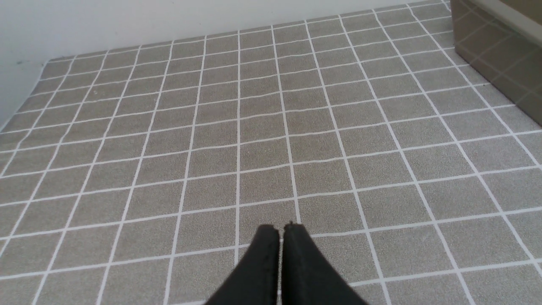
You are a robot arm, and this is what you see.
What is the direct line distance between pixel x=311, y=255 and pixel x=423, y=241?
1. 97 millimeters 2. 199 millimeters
2. 199 millimeters
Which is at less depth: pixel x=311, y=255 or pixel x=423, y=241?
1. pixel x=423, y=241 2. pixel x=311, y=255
2. pixel x=311, y=255
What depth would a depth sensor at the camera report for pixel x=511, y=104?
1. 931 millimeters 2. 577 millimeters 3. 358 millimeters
3. 358 millimeters
